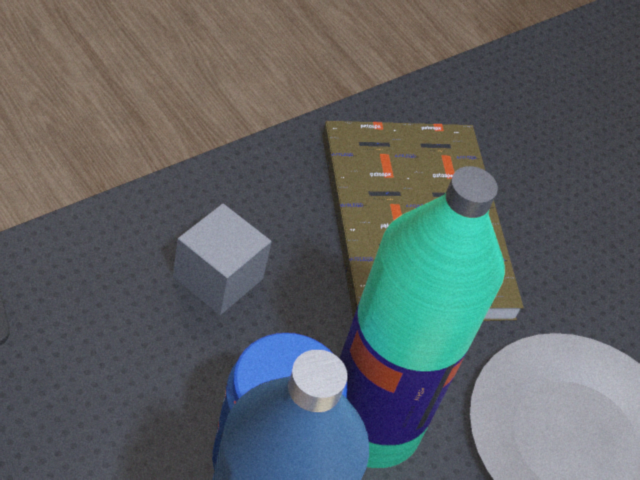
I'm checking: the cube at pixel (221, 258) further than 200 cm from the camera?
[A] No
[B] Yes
A
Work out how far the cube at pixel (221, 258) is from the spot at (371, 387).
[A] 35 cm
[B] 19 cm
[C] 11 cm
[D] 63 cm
B
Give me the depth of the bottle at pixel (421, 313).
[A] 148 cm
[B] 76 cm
B
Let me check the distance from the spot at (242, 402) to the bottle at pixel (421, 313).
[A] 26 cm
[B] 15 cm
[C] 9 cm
B
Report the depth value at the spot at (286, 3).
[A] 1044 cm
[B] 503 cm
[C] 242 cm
C
